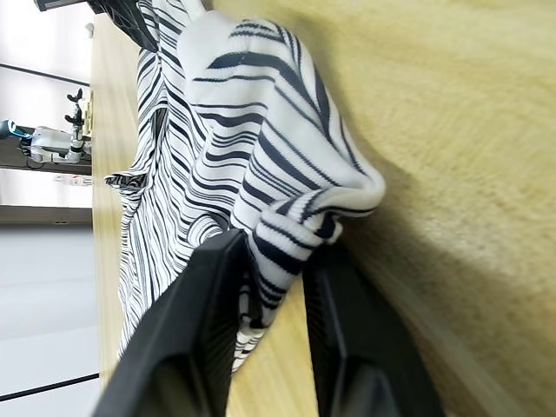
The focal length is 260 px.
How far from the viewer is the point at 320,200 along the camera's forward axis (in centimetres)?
6.5

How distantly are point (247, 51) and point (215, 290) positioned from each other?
0.08m

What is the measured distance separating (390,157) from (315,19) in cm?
5.7

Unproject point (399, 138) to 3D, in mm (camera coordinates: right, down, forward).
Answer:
(32, -23, 71)

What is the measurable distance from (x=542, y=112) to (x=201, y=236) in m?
0.12

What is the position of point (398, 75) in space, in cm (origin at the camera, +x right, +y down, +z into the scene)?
(3.2, -4.0, 7.1)

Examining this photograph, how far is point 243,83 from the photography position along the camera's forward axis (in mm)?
92

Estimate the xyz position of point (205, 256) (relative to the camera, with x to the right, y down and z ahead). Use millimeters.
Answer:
(-19, 8, 68)

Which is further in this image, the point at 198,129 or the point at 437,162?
the point at 198,129

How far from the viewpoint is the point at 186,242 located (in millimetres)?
148

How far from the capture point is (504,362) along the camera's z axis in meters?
0.06

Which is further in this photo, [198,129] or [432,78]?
[198,129]

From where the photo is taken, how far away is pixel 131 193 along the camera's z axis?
0.27 m

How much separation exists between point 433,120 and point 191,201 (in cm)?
11.2

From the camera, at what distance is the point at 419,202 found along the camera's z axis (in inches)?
2.67

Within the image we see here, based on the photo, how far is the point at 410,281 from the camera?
70mm

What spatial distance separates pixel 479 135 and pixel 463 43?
0.02 m

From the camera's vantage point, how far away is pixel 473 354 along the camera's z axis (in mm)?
62

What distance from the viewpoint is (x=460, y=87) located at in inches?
2.47

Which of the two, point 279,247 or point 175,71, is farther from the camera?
point 175,71

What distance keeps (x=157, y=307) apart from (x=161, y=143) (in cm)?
18.3
